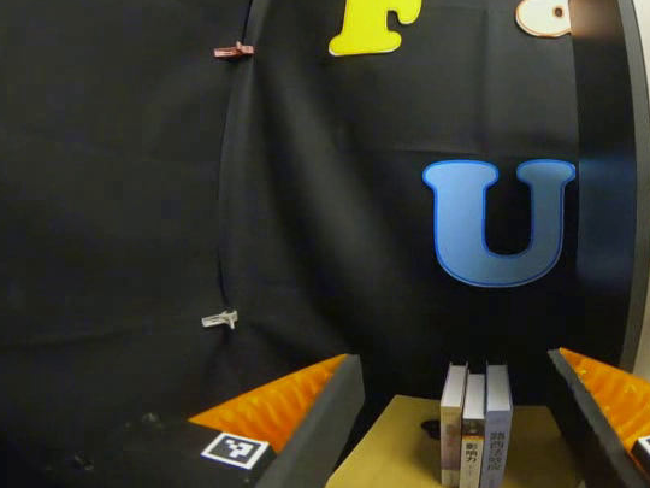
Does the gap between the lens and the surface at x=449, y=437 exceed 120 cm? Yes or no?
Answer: no
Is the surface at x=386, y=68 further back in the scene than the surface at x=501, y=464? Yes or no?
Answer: yes
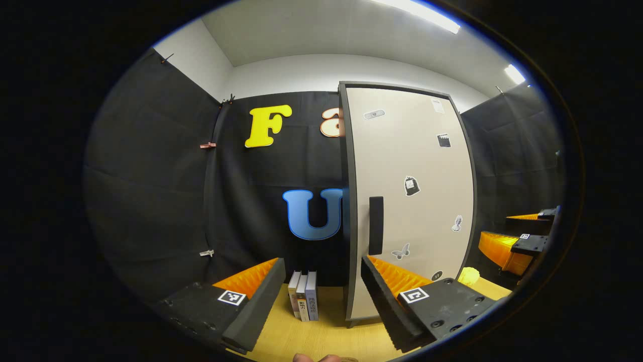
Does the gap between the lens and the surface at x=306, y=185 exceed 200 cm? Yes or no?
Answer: no
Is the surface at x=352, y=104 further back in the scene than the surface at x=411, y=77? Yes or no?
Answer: no
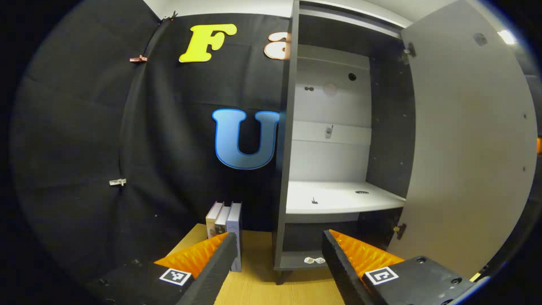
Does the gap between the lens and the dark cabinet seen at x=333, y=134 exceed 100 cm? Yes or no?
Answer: no
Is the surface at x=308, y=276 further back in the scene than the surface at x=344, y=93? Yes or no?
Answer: no
